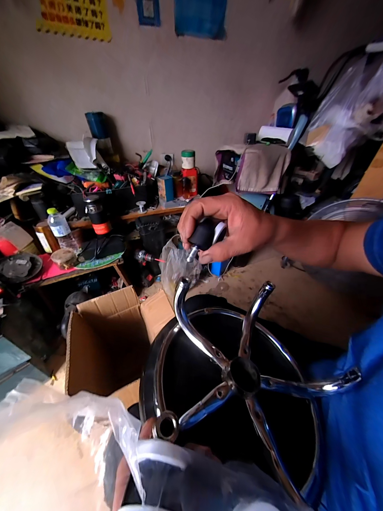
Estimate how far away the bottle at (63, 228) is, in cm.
81.1
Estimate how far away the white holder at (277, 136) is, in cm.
108.4
